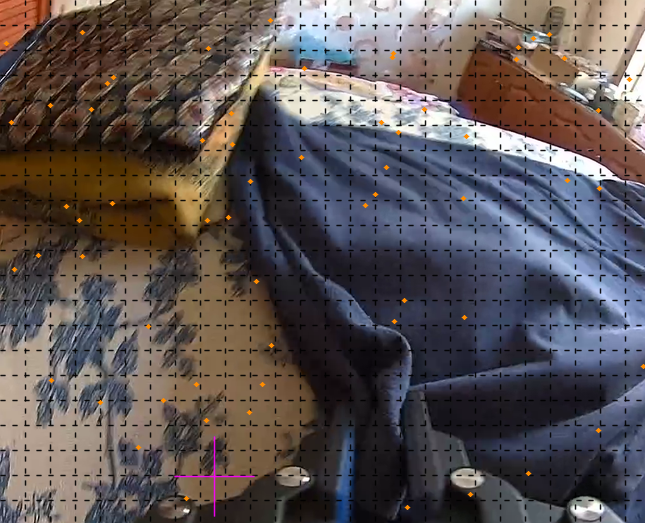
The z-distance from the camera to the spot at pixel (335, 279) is 5.9 inches.
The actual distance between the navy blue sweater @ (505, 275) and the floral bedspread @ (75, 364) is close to 6.9 inches.
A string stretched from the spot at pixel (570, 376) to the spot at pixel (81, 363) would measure 7.0 inches.
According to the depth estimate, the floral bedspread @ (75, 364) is 4.6 inches from the camera.
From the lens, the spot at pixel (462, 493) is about 2.5 inches away.
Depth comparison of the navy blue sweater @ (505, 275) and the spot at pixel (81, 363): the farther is the navy blue sweater @ (505, 275).
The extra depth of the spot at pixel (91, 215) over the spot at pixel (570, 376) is 1.2 inches.
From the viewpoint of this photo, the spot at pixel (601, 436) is 4.0 inches away.
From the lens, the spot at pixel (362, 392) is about 4.5 inches away.
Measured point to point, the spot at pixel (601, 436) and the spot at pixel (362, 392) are 3.4 inches apart.
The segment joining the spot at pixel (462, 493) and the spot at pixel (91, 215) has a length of 6.6 inches.
